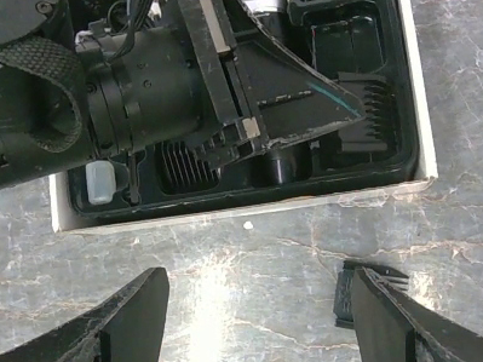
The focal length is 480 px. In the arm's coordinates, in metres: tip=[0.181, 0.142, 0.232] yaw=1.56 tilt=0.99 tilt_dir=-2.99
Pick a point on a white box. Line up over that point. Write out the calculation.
White box: at (62, 218)
Spot straight below the gripper: (331, 268)
Error right in the picture: about -0.192 m
Error up in the picture: about 0.038 m
Picture right, in the arm's axes = (cos(yaw), sin(yaw)) = (cos(1.56), sin(1.56)) = (0.011, 1.000)
Picture up, in the arm's axes = (-sin(yaw), cos(yaw)) = (-1.000, 0.011)
Move = error right * picture right + error up * picture up = -0.192 * (0.011, 1.000) + 0.038 * (-1.000, 0.011) = (-0.040, -0.192) m
New position = tip + move = (0.181, 0.142) + (-0.040, -0.192) = (0.141, -0.050) m
Distance to move = sqrt((-0.040)^2 + (-0.192)^2) = 0.196 m
Lined up before moving (within 0.02 m)? 0.196 >= 0.02, so no
